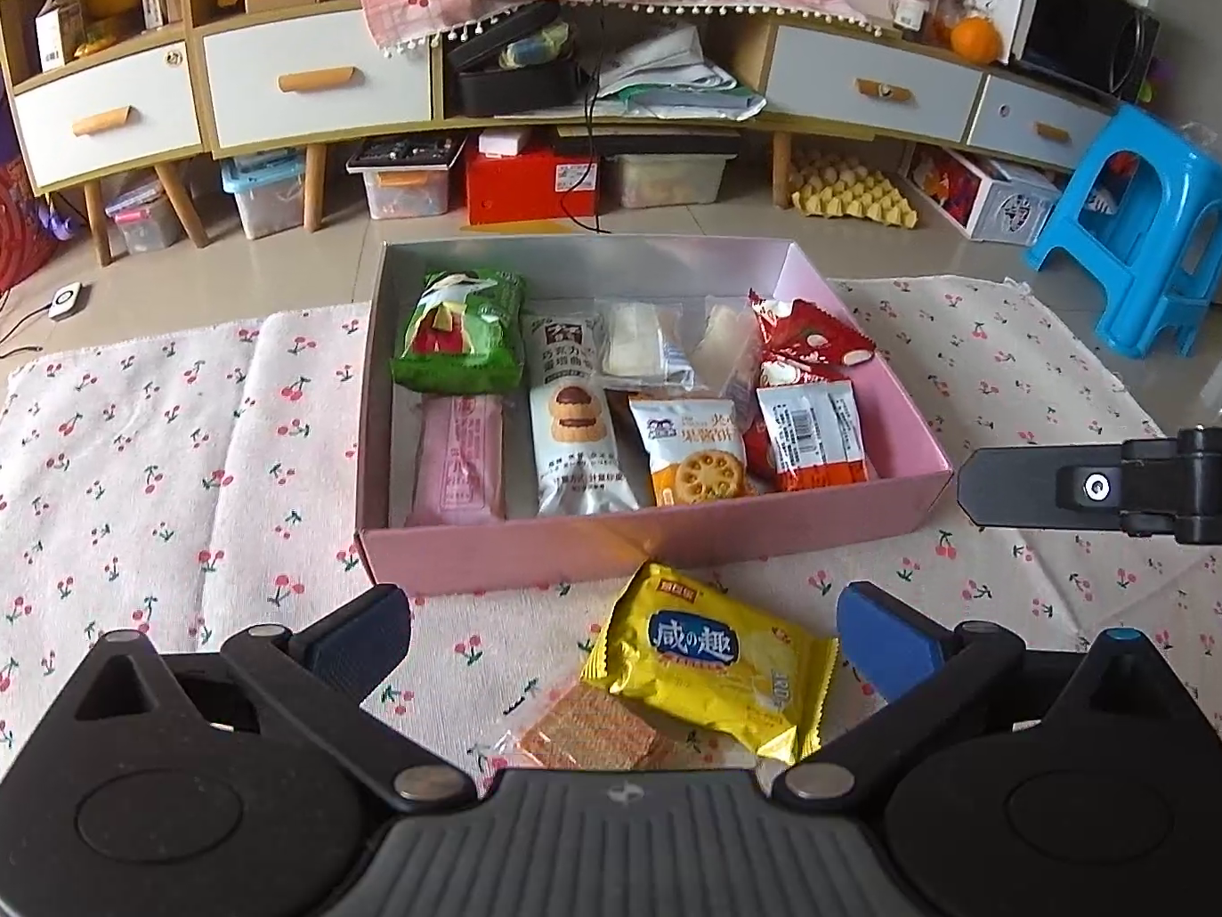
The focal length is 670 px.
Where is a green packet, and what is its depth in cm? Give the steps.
Pixel: (462, 345)
Opposite edges: (405, 332), (519, 332)
Span in pixels = 519 - 405 = 114 px
Actual span ≈ 4.9 cm
Distance = focal length * actual span / span in pixels = 670 * 4.9 / 114 = 28.8 cm
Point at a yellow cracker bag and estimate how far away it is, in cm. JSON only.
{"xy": [715, 662], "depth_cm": 21.5}
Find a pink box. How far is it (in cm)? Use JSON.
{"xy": [517, 554], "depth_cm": 23.2}
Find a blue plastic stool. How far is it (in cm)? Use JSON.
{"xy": [1140, 253], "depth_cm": 95.1}
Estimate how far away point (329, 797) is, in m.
0.05
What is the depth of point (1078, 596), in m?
0.27
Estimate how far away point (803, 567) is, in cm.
27.7
